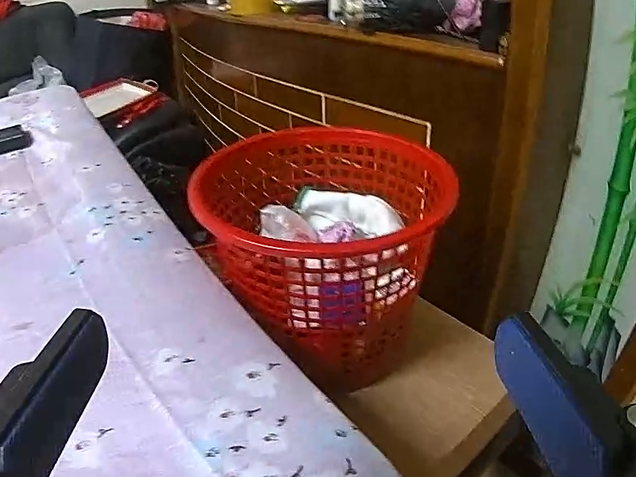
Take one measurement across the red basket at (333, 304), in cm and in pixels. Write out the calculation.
Actual span ≈ 18.4 cm
Opposite edges: (189, 198), (420, 283)
Span in the image = sqrt((420 - 189)^2 + (283 - 198)^2) = 246 px
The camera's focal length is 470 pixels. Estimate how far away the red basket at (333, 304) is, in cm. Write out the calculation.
Depth = focal length * actual span / span in the image = 470 * 18.4 / 246 = 35.2 cm
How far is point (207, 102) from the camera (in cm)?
118.7
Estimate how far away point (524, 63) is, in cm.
47.9
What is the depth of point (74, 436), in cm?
19.7
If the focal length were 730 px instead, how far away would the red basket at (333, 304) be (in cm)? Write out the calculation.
Depth = focal length * actual span / span in the image = 730 * 18.4 / 246 = 54.6 cm
